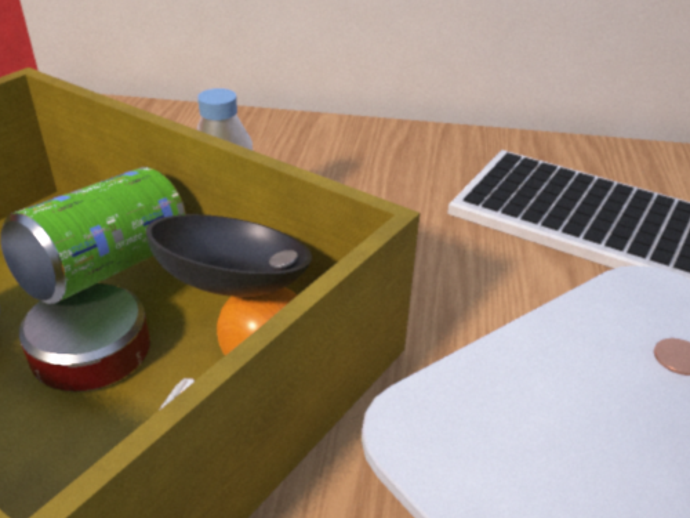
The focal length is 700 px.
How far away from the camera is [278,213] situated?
0.512m

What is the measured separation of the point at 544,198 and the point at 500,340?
37.2 cm

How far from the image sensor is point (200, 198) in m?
0.557

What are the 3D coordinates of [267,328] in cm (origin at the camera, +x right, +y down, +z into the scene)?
(-4.0, 3.6, 35.8)

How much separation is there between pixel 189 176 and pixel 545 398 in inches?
13.67

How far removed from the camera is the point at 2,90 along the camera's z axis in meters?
0.603

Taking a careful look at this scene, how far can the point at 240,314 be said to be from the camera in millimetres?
453

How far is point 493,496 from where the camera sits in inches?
10.31

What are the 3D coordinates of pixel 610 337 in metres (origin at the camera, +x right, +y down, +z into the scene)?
(0.127, 0.038, 0.337)

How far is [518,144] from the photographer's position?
800 mm

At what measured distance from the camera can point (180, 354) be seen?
50.6 cm

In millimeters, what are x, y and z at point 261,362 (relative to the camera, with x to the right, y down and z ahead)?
(-42, 52, 349)

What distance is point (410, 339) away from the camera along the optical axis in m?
0.534

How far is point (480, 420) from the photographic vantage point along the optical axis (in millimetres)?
292
